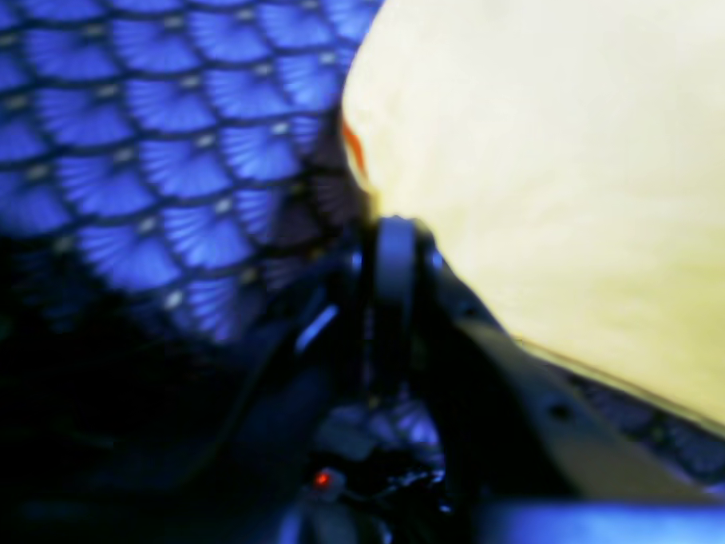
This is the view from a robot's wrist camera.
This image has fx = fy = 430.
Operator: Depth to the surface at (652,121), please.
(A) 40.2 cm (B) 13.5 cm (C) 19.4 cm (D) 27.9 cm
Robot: C
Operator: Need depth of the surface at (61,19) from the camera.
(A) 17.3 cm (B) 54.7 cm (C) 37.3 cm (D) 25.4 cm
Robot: A
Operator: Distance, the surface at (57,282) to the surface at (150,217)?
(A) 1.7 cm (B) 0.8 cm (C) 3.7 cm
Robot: C
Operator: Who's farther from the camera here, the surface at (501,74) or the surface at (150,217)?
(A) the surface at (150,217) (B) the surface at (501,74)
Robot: B
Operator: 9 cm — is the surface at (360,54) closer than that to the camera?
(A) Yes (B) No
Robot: B
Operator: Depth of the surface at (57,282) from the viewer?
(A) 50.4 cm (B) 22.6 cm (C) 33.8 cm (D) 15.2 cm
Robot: D
